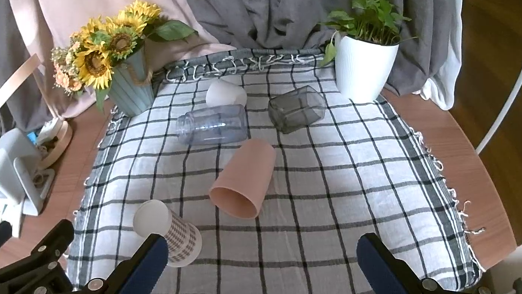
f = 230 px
Give me the width of the pink cup near x=246, y=174, please.
Answer:
The pink cup near x=246, y=174 is roughly 0.068 m across.
camera to the sunflower vase near x=131, y=88 distance pls
Answer:
Measured from the camera, the sunflower vase near x=131, y=88 is 0.456 m away.
Compute the real length of the pink cup near x=246, y=174.
Answer:
Along its longest axis, the pink cup near x=246, y=174 measures 0.124 m.
Work out how far the small white cup near x=225, y=93 is from the camera's viewpoint.
Answer:
Judging by eye, the small white cup near x=225, y=93 is 0.439 m from the camera.
Could you estimate how far the white plant pot near x=365, y=69 is from the camera?
Answer:
The white plant pot near x=365, y=69 lies at roughly 0.406 m from the camera.
